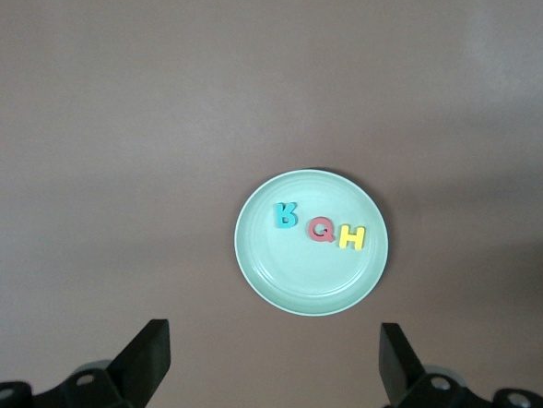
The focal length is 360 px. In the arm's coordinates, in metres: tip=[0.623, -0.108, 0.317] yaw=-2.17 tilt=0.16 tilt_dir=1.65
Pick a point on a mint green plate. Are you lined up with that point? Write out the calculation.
Mint green plate: pixel (304, 275)
Going straight down, the gripper lands at: (318, 207)
Gap right in the picture ≈ -0.021 m
Gap up in the picture ≈ -0.095 m
Picture right, in the arm's axes = (cos(yaw), sin(yaw)) = (cos(-2.17), sin(-2.17)) = (-0.564, -0.826)
Picture up, in the arm's axes = (-sin(yaw), cos(yaw)) = (0.826, -0.564)
Move = gap right × picture right + gap up × picture up = -0.021 × (-0.564, -0.826) + (-0.095) × (0.826, -0.564) = (-0.067, 0.071) m
Target = tip + move = (0.623, -0.108) + (-0.067, 0.071) = (0.556, -0.037) m
Distance to move = √((-0.067)² + 0.071²) = 0.098 m
Lined up (within 0.02 m)? 0.098 ≥ 0.02, so no
